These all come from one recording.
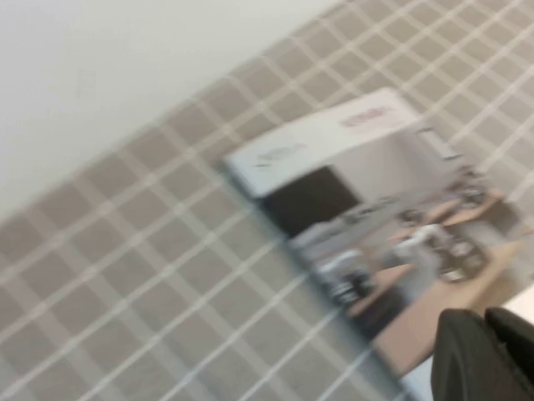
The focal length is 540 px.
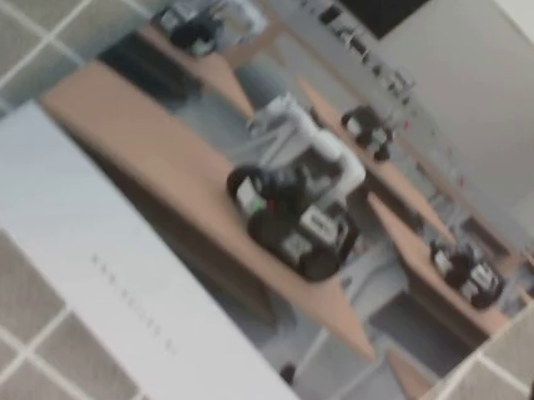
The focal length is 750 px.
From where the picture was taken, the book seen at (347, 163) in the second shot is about 33 centimetres away.
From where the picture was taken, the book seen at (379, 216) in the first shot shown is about 52 centimetres away.
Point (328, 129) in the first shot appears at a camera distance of 58 centimetres.
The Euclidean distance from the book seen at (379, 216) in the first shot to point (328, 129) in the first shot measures 12 centimetres.
